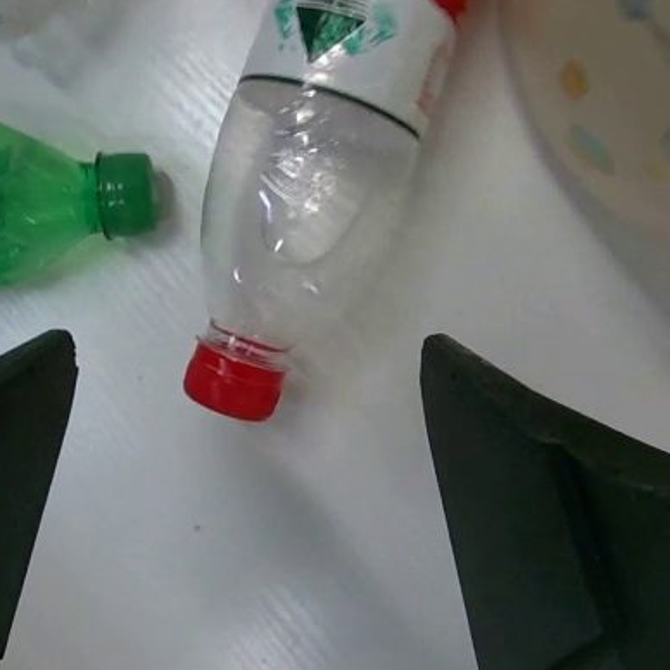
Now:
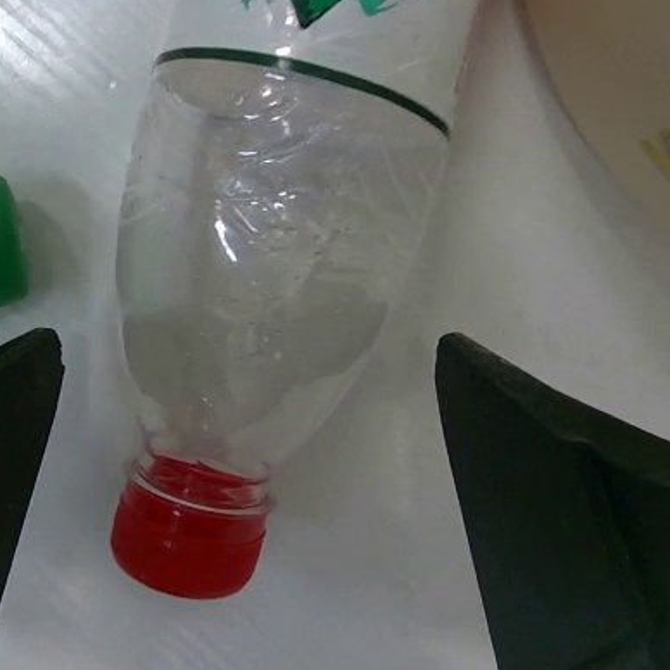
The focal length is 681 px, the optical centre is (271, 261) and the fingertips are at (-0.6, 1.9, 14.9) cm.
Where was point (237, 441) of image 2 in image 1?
[268, 321]
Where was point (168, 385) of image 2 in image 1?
[224, 280]
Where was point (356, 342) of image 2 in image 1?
[355, 268]
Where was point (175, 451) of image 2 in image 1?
[226, 323]
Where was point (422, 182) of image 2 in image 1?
[397, 163]
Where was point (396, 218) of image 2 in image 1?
[380, 185]
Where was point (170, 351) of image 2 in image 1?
[228, 260]
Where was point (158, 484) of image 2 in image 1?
[215, 343]
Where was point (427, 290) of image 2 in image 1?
[435, 258]
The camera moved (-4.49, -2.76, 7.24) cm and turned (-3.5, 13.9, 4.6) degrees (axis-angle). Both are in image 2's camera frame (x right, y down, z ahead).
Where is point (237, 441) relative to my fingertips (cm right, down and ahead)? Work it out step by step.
Same point in image 1: (268, 321)
Lens distortion: small
Corrected for the turn = (268, 321) rotated by (3.5, -13.9, -4.6) degrees = (103, 287)
Parallax in y = 287 - 441 = -154 px
Pixels from centre = 287 - 261 = 26 px
Depth = (focal length × move down - pixels from centre × move ahead) / parallax = (681 × (-2.76) - 26 × 7.24) / (-154) = (-1879.56 - 188.24) / (-154) = -2067.8 / (-154) = 13.4 cm
Right of the camera = (x - centre x) × depth / focal length = (237 - 271) × 13.4 / 681 = -0.7 cm
Down from the camera = (y - centre y) × depth / focal length = (441 - 261) × 13.4 / 681 = 3.5 cm
Offset = (right, down, depth) - fingertips = (-0.7, 3.5, 13.4) - (-0.6, 1.9, 14.9) = (-0.1, 1.6, -1.5) cm
Between the fingers? yes
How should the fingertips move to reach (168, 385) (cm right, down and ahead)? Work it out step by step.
Same point in image 1: (224, 280)
Lens distortion: small
Corrected for the turn = (224, 280) rotated by (3.5, -13.9, -4.6) degrees = (52, 249)
Parallax in y = 249 - 385 = -136 px
Pixels from centre = 249 - 261 = -12 px
Depth = (focal length × move down - pixels from centre × move ahead) / parallax = (681 × (-2.76) - (-12) × 7.24) / (-136) = (-1879.56 - (-86.88)) / (-136) = -1792.68 / (-136) = 13.2 cm
Right of the camera = (x - centre x) × depth / focal length = (168 - 271) × 13.2 / 681 = -2.0 cm
Down from the camera = (y - centre y) × depth / focal length = (385 - 261) × 13.2 / 681 = 2.4 cm
Offset = (right, down, depth) - fingertips = (-2.0, 2.4, 13.2) - (-0.6, 1.9, 14.9) = (-1.4, 0.5, -1.7) cm
Between the fingers? yes
